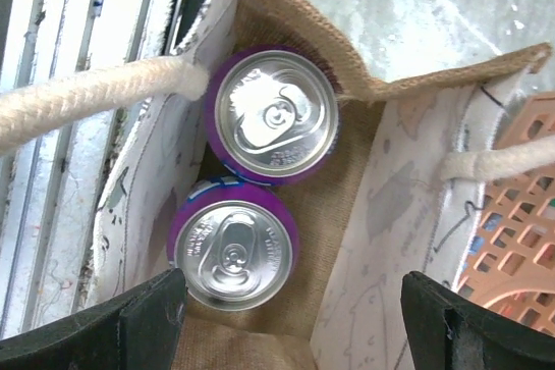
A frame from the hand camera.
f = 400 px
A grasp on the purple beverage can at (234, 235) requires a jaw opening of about 6.0 centimetres.
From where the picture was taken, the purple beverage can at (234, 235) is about 18.4 centimetres away.
